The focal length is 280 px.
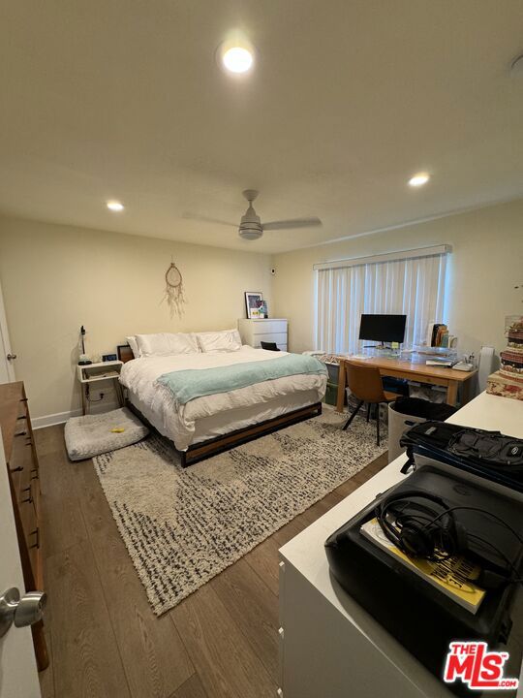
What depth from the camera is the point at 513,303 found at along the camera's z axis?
2.83 metres

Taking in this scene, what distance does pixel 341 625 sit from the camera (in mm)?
636

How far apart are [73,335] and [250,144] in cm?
305

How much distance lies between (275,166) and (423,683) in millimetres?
2441

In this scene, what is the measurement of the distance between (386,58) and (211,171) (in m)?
1.28

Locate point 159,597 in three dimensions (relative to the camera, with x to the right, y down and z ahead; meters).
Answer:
(-0.50, 1.21, 1.38)

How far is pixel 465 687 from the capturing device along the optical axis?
0.48m

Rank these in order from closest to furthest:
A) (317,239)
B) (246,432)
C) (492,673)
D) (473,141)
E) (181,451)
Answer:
(492,673) → (473,141) → (181,451) → (246,432) → (317,239)

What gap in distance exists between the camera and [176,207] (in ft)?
9.23

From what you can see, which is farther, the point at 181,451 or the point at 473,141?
the point at 181,451

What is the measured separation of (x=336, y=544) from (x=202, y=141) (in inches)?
81.9

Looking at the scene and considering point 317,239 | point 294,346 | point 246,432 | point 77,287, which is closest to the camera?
point 246,432

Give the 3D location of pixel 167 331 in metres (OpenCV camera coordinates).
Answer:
(-1.42, -0.27, 4.27)

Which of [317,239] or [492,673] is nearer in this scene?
[492,673]

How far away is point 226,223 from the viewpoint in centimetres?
325

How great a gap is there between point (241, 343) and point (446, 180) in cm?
333

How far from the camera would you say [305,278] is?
16.0ft

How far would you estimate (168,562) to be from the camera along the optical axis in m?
1.56

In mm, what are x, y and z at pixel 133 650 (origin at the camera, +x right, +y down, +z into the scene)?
(-540, 1265, 1192)

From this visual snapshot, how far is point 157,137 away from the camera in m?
1.67

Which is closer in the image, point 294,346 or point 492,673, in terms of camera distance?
point 492,673

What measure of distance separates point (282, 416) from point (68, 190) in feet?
9.47

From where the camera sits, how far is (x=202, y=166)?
2014mm
